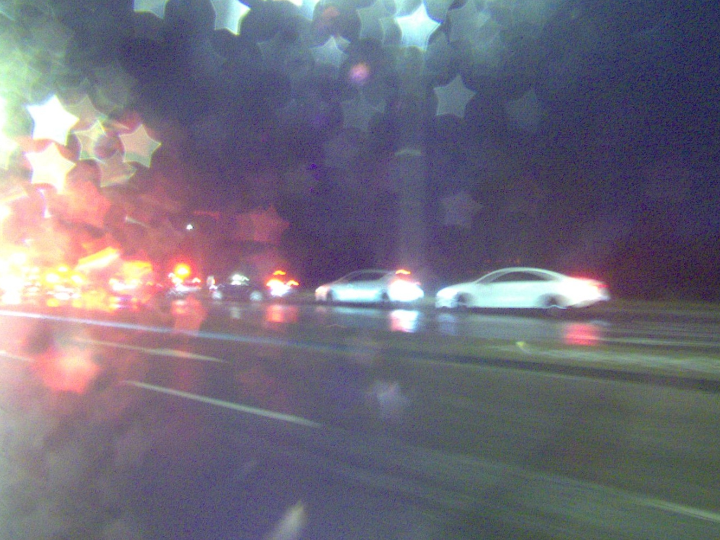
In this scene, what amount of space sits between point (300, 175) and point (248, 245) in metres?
13.9

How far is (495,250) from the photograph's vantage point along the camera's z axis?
3503 centimetres

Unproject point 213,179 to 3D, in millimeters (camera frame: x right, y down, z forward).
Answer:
(-10385, -6195, 37161)

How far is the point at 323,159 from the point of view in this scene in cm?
4521

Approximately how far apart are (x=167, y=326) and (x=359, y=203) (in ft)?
82.3

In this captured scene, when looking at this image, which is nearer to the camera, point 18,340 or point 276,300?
point 18,340

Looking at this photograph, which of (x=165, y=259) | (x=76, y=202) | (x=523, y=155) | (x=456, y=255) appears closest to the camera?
(x=523, y=155)

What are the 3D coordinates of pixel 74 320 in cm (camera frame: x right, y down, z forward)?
(-808, 141, 1455)

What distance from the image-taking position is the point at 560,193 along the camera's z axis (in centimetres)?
3232

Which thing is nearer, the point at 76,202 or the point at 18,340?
the point at 18,340

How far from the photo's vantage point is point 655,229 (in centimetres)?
5755

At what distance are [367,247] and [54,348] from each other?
3038 cm

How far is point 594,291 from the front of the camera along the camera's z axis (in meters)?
16.0

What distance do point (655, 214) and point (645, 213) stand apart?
836 mm

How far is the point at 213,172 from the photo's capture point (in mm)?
37141

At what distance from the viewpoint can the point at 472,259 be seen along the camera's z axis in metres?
34.0

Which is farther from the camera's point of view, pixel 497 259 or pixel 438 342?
pixel 497 259

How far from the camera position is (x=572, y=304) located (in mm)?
16105

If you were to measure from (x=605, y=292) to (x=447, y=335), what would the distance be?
7489 millimetres

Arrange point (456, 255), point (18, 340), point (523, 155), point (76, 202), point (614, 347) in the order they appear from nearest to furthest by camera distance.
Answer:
1. point (614, 347)
2. point (18, 340)
3. point (523, 155)
4. point (456, 255)
5. point (76, 202)

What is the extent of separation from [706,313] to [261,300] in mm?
16516

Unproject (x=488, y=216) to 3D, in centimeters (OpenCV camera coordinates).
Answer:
(707, -293, 3117)

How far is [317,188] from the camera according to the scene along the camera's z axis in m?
44.9
